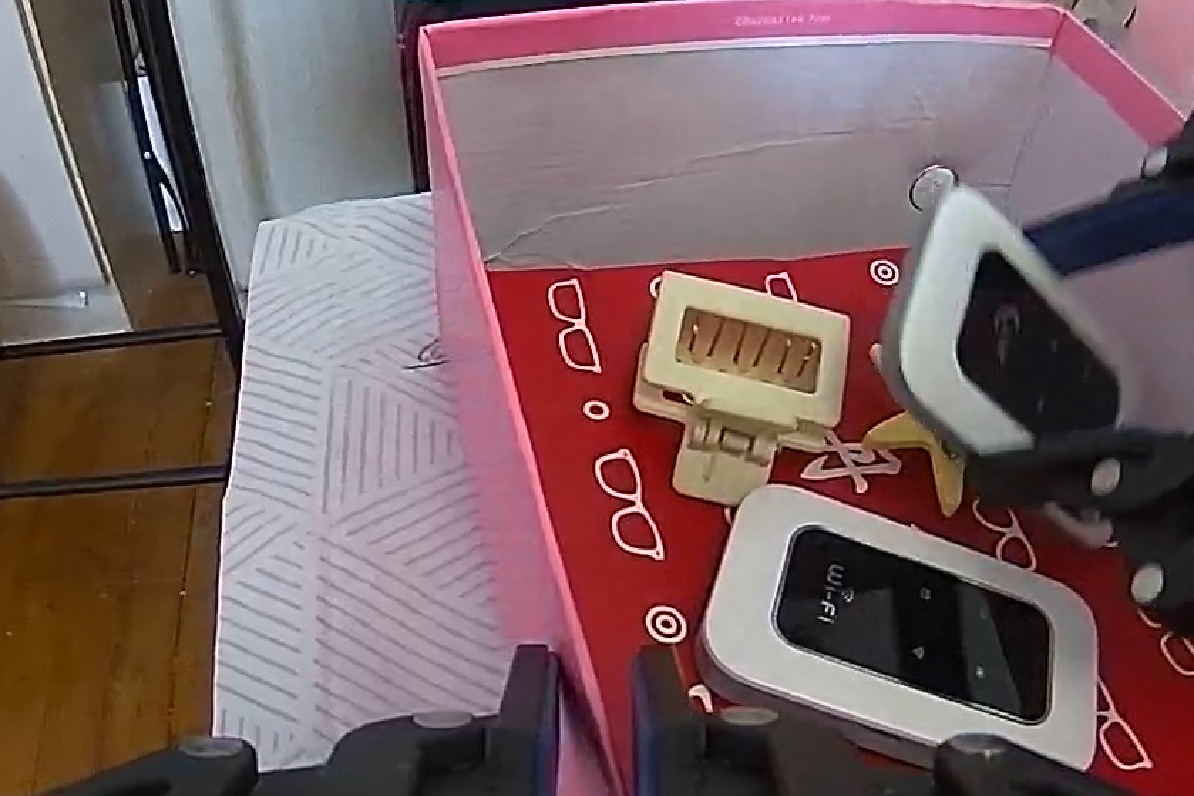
Operator: If a hand at the photo's centre reaches for the patterned white bed cover at pixel x=340, y=486, does it go right or left?
(a) left (b) right
Robot: a
Operator: To tow the white WiFi router at pixel x=898, y=627 further from the centre of the photo, which side of it should the rope be tied to, left or right?
(a) left (b) right
Robot: b
Operator: If the patterned white bed cover at pixel x=340, y=486 were shoved to the left across the picture, would it head toward the edge or the middle?
(a) the edge (b) the middle
Robot: a
Operator: Which side border of the image, right or left, has less space between it and the white WiFi router at pixel x=898, y=627?
(a) left (b) right
Robot: b
